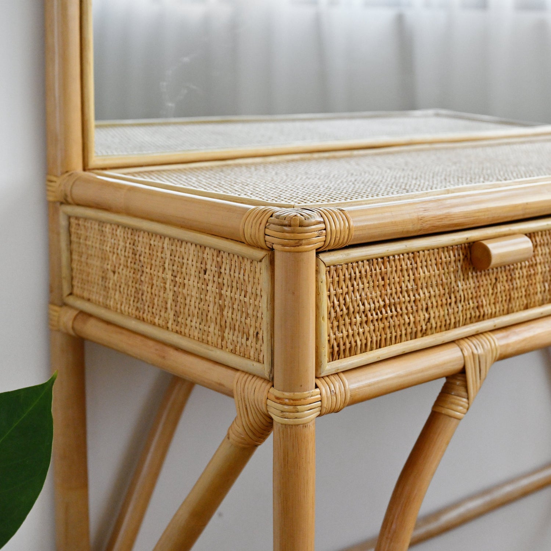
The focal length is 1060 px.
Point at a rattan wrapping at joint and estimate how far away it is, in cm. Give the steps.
Pixel: (250, 411)
Edges: (248, 447), (252, 374)
Apparent span = sqrt((252 - 248)^2 + (447 - 374)^2) = 73 px
Real span ≈ 6.1 cm
Depth = focal length * real span / apparent span = 1060 * 6.1 / 73 = 88.6 cm
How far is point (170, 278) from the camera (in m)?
0.954
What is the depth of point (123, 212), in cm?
99.0
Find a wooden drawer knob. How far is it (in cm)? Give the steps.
Pixel: (501, 251)
Edges: (470, 257), (532, 245)
Apparent span = sqrt((532 - 470)^2 + (257 - 245)^2) = 63 px
Real span ≈ 5.7 cm
Depth = focal length * real span / apparent span = 1060 * 5.7 / 63 = 95.9 cm
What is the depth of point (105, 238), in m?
1.029
